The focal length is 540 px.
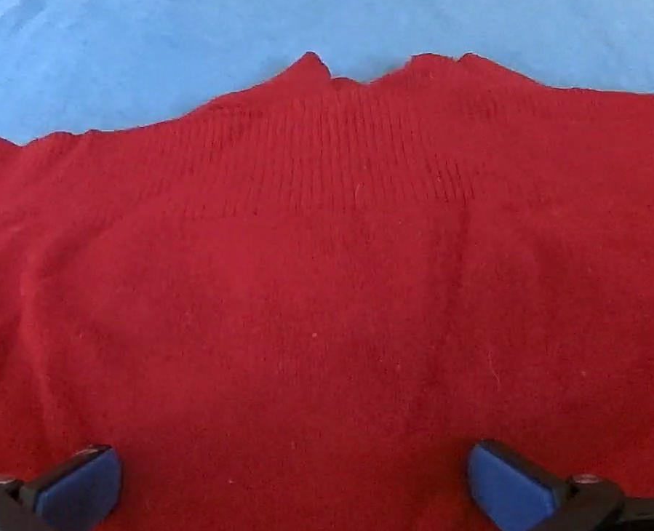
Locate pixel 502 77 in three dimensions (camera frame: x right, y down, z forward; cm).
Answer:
(8.1, -8.8, 23.0)

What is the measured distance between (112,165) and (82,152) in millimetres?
20

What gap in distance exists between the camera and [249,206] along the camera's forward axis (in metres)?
0.181

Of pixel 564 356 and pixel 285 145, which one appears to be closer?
pixel 564 356

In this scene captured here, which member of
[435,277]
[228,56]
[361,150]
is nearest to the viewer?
[435,277]

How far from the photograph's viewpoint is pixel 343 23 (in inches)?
10.46

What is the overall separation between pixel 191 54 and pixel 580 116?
0.607ft

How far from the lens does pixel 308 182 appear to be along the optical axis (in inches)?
7.39

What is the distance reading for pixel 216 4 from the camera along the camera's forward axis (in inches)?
11.14

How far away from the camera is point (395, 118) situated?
21.1 cm

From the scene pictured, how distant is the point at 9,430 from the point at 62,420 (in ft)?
0.064

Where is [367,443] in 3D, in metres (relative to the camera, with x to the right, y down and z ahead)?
(0.011, 0.045, 0.133)

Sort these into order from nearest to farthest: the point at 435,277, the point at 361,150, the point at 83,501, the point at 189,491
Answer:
the point at 83,501 → the point at 189,491 → the point at 435,277 → the point at 361,150

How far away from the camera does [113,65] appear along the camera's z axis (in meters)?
0.250

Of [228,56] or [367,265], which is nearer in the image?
[367,265]

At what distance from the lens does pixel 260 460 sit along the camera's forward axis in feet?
0.427

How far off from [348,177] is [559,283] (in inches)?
3.15

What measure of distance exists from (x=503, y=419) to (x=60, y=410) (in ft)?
0.404

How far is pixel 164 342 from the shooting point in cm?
14.9

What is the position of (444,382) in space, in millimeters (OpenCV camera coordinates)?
(32, 31, 143)

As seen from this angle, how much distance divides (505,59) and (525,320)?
0.156 meters

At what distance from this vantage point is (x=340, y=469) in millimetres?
129

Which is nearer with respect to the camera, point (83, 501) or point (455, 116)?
point (83, 501)
